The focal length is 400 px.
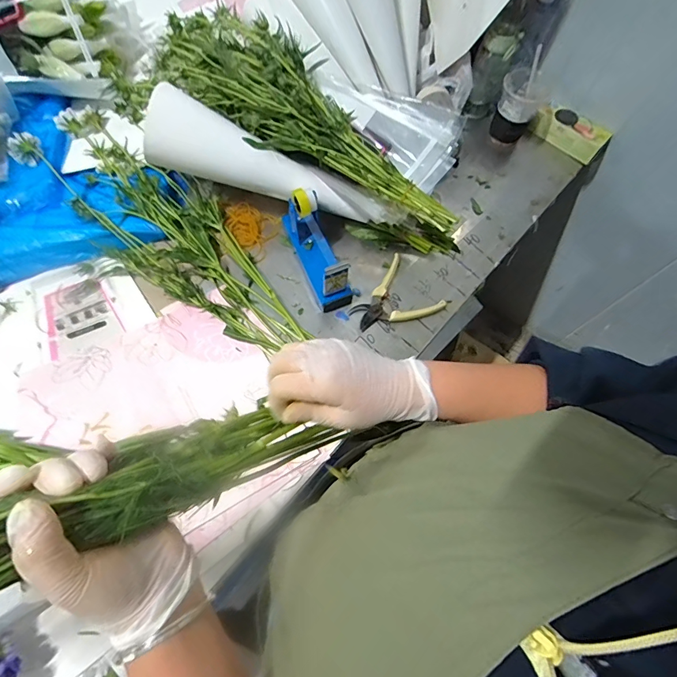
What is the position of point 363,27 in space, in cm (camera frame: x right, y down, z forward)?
(4.5, -55.7, 72.0)

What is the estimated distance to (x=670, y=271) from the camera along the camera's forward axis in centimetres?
80.8

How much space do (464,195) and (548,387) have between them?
0.53 metres

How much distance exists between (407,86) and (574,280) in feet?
2.03

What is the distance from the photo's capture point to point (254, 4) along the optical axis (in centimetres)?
74.5

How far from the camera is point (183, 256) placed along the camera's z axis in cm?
68.5

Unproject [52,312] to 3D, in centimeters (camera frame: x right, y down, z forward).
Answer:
(-48.6, -4.4, 68.2)

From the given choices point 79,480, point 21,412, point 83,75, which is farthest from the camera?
point 83,75

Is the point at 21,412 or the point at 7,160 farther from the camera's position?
the point at 7,160

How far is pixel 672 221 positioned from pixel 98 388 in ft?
3.38

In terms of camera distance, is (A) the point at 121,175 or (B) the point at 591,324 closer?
(A) the point at 121,175

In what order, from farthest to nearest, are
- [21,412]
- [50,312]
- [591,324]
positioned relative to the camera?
[591,324] > [50,312] > [21,412]

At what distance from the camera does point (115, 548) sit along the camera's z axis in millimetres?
233

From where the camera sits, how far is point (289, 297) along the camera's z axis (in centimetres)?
71.5

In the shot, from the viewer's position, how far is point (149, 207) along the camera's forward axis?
716mm

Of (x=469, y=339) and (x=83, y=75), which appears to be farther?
(x=469, y=339)

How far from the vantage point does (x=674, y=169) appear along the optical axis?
0.67 metres

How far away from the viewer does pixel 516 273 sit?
1106 mm

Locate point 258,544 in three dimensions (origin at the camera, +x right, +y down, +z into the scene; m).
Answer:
(-0.114, 0.294, 0.574)

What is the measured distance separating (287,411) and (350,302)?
1.300 feet

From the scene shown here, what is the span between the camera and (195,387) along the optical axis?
2.113 ft

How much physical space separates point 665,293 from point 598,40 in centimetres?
53.3

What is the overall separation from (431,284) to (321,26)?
52.2 cm
